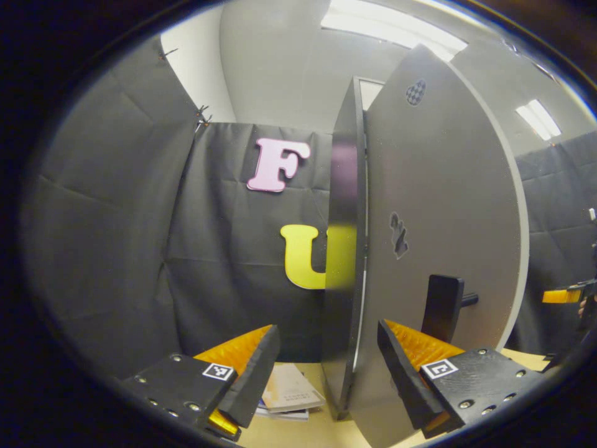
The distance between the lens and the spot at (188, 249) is 0.788 metres.
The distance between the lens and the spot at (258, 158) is 0.943 metres.
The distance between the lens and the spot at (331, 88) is 1.734 metres.
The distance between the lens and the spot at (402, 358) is 0.074 metres.
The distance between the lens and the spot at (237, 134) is 0.962 metres.
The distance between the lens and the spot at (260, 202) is 0.901 metres.
